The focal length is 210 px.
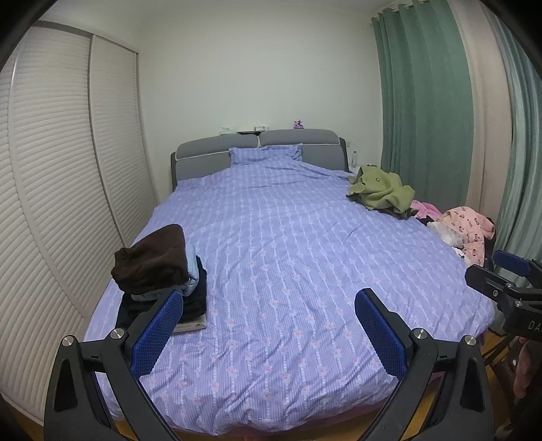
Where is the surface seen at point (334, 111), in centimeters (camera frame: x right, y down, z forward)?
(77.4, -141.2, 209.2)

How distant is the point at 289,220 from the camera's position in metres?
1.104

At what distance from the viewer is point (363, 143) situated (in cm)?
228.8

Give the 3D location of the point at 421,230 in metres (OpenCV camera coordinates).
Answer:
(0.859, 0.000, 0.944)

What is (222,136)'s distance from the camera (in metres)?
2.047

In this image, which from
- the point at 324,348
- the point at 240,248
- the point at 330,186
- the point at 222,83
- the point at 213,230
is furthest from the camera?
the point at 222,83

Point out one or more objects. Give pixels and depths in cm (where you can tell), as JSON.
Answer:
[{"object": "green garment", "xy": [379, 190], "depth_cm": 117.8}, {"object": "bed", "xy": [271, 244], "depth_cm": 91.9}, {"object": "green curtain", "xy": [426, 95]}]

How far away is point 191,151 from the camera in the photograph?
199.4 centimetres

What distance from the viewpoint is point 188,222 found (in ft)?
3.839

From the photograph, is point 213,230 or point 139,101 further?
point 139,101

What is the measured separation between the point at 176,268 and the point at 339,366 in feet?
1.687

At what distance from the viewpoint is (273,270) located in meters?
0.781

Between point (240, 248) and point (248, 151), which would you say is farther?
point (248, 151)

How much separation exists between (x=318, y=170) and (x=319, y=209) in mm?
745

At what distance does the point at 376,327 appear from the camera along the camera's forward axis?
8.3 cm

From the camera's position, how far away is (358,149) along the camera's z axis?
232.8 centimetres

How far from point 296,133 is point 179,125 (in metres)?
1.353

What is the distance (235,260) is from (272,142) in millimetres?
1581
